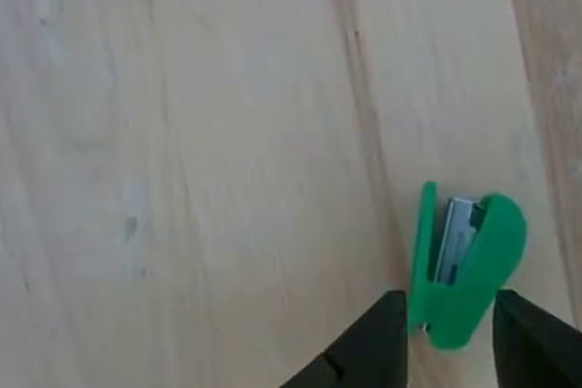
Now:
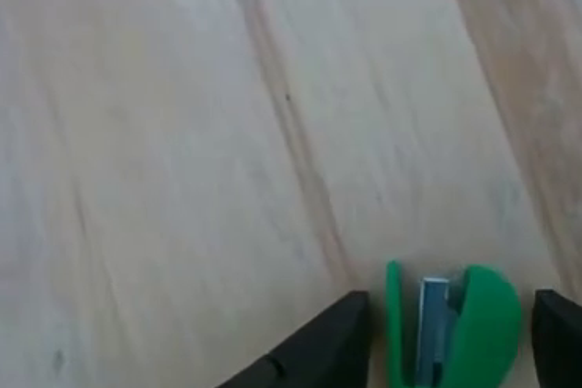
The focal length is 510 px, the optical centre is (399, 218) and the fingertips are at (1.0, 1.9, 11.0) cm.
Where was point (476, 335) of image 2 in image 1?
[487, 249]
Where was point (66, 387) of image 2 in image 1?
[138, 250]
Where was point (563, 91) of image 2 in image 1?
[581, 69]
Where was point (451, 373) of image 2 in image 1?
[464, 275]
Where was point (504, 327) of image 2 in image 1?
[511, 242]
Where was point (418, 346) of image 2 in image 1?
[441, 248]
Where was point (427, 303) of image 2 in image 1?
[453, 217]
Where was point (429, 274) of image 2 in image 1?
[458, 195]
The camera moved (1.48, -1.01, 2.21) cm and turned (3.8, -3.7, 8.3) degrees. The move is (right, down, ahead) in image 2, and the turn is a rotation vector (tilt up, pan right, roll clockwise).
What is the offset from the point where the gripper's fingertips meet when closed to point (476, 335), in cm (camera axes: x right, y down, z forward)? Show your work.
Same point in image 1: (487, 249)
Lens distortion: small
Corrected for the turn = (487, 249) rotated by (-3.8, 3.7, -8.3) degrees = (528, 268)
Parallax in y = 268 − 335 = -67 px
Pixels from centre = 268 − 218 = 50 px
Depth = (focal length × move down − pixels from centre × move ahead) / parallax = (510 × (-1.01) − 50 × 2.21) / (-67) = (-515.1 − 110.5) / (-67) = -625.6 / (-67) = 9.3 cm
Right of the camera = (x − centre x) × depth / focal length = (476 − 399) × 9.3 / 510 = 1.4 cm
Down from the camera = (y − centre y) × depth / focal length = (335 − 218) × 9.3 / 510 = 2.1 cm
From the fingertips = (right, down, depth) − fingertips = (1.4, 2.1, 9.3) − (1.0, 1.9, 11.0) = (0.4, 0.2, -1.7) cm
Would the fingertips close on that exact spot? yes
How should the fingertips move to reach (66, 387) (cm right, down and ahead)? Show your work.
Same point in image 1: (138, 250)
Lens distortion: small
Corrected for the turn = (138, 250) rotated by (-3.8, 3.7, -8.3) degrees = (186, 317)
Parallax in x = 186 − 66 = 120 px
Pixels from centre = 186 − 399 = -213 px
Depth = (focal length × move right − pixels from centre × move ahead) / parallax = (510 × 1.48 − (-213) × 2.21) / 120 = (754.8 − (-470.73)) / 120 = 1225.53 / 120 = 10.2 cm
Right of the camera = (x − centre x) × depth / focal length = (66 − 399) × 10.2 / 510 = -6.7 cm
Down from the camera = (y − centre y) × depth / focal length = (387 − 218) × 10.2 / 510 = 3.4 cm
From the fingertips = (right, down, depth) − fingertips = (-6.7, 3.4, 10.2) − (1.0, 1.9, 11.0) = (-7.7, 1.5, -0.8) cm
Would the fingertips close on that exact spot? no
